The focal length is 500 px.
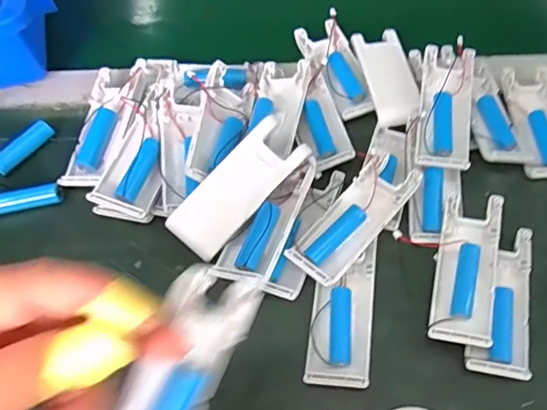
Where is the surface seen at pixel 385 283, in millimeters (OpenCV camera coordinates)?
(77, 54, 335)

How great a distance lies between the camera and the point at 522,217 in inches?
13.77

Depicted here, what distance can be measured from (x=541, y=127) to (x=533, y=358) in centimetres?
18.5

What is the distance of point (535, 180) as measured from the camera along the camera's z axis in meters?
0.36

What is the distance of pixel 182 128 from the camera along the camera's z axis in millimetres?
388

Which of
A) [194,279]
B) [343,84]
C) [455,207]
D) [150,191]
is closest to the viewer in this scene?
[194,279]

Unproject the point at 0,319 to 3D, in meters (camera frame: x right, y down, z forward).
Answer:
(-0.092, 0.040, 0.187)

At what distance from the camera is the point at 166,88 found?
384 millimetres

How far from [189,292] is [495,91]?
0.32 metres

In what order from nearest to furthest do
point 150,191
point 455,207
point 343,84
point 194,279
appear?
point 194,279, point 455,207, point 150,191, point 343,84

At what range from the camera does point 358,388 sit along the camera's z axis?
0.30 meters

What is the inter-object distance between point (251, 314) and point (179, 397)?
46 mm

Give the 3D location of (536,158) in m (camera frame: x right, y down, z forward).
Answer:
(0.203, -0.036, 0.361)

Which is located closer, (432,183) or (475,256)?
(475,256)

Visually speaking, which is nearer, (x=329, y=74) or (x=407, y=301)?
(x=407, y=301)

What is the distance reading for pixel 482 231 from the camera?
1.080 feet

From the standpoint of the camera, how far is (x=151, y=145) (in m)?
0.38

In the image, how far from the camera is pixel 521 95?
0.39 meters

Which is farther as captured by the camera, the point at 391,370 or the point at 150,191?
the point at 150,191

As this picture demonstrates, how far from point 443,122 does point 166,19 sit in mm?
593

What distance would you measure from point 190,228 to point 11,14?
198 mm

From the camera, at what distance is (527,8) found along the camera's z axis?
2.706 feet
